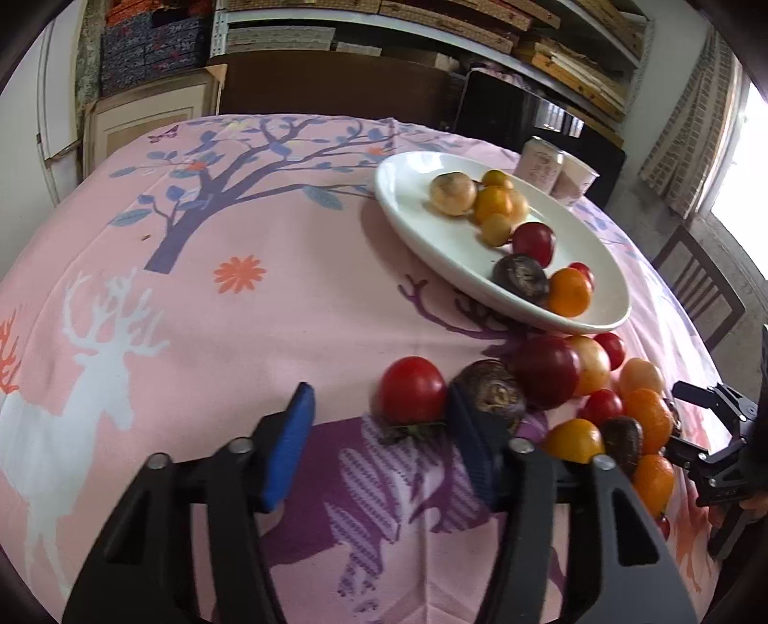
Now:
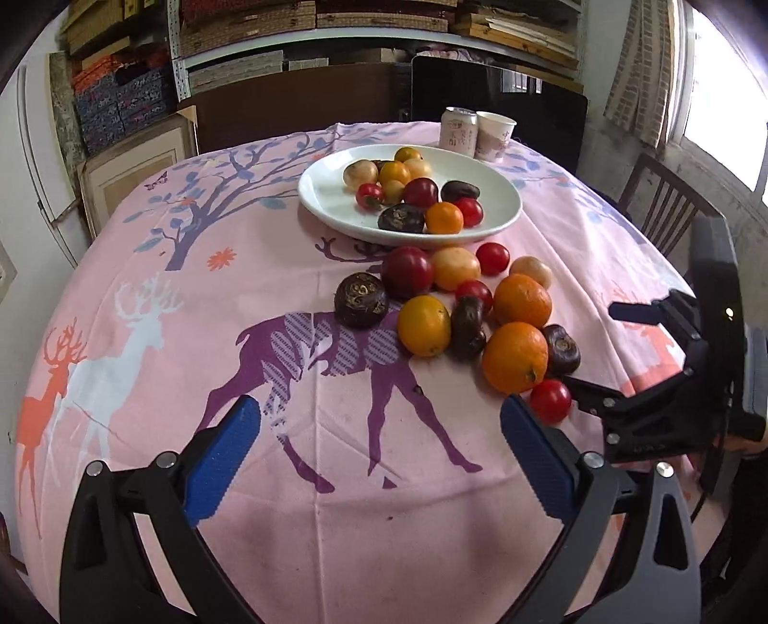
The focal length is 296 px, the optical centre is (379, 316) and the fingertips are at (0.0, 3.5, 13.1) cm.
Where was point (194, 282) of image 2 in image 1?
[190, 306]
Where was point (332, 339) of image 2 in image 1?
[443, 470]
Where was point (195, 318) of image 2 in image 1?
[190, 381]
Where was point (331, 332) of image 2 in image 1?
[441, 457]
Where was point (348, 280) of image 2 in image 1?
[475, 371]
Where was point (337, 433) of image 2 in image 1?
[458, 613]
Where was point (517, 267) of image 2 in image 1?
[639, 375]
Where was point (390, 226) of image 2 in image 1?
[513, 287]
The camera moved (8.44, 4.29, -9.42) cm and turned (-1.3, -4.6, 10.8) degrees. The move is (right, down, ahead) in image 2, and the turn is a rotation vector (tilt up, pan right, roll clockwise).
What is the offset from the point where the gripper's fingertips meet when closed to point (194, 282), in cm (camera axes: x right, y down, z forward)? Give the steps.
Match in image 1: (190, 306)
Lens distortion: too large to triangulate
Depth by eye: about 24.3 cm
Right of the camera: about -17.8 cm
Down from the camera: about -3.3 cm
From the fingertips = (right, down, depth) - fingertips = (-17.8, -3.3, 24.3) - (0.0, 3.5, 13.1) = (-17.8, -6.8, 11.2) cm
Is that point where the fingertips would close? no
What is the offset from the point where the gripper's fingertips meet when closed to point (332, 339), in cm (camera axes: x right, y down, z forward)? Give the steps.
Match in image 1: (443, 470)
Lens distortion: significant, but it mostly cancels in the depth
Corrected for the turn = (443, 470) rotated by (1.3, 4.6, -10.8) degrees = (495, 448)
Parallax in x = 495 - 332 = 163 px
Pixels from centre = 495 - 379 = 116 px
Depth = (focal length * move right - pixels from centre * move ahead) / parallax = (296 * 8.44 - 116 * (-9.42)) / 163 = (2498.24 - (-1092.72)) / 163 = 3590.96 / 163 = 22.0 cm
Right of the camera = (x - centre x) * depth / focal length = (332 - 379) * 22.0 / 296 = -3.5 cm
Down from the camera = (y - centre y) * depth / focal length = (339 - 316) * 22.0 / 296 = 1.7 cm
From the fingertips = (right, down, depth) - fingertips = (-3.5, 1.7, 22.0) - (0.0, 3.5, 13.1) = (-3.5, -1.8, 8.9) cm
Is that point where the fingertips would close? no
